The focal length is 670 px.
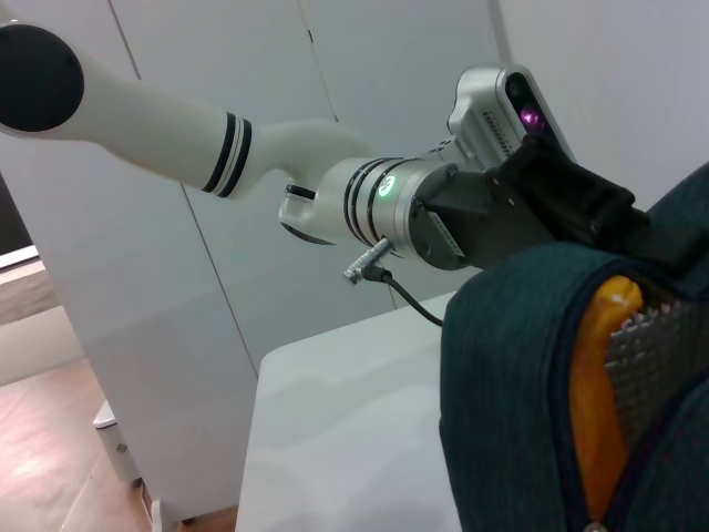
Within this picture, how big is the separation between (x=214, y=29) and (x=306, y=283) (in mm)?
584

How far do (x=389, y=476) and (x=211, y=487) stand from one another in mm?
1426

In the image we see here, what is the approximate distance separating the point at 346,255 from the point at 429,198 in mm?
1189

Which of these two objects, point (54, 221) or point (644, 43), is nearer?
point (644, 43)

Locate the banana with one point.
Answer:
[604, 388]

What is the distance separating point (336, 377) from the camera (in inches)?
24.52

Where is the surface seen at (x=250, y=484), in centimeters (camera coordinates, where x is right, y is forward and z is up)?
(-8.0, 48.4, -15.5)

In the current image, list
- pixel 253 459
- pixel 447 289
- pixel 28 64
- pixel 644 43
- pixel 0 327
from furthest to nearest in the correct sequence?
pixel 0 327
pixel 447 289
pixel 644 43
pixel 253 459
pixel 28 64

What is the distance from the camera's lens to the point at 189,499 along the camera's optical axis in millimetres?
1759

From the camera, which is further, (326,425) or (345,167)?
(326,425)

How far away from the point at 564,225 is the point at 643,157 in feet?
2.45

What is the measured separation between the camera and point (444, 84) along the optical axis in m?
1.42

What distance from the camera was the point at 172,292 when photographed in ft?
5.23

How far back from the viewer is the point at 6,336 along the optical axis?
4124 mm

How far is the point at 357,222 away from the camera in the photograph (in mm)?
412

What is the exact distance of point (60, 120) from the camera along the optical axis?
1.320ft

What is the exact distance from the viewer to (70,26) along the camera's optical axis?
143.1 cm

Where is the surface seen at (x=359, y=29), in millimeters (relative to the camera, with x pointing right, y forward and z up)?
(-5, 1399, 497)
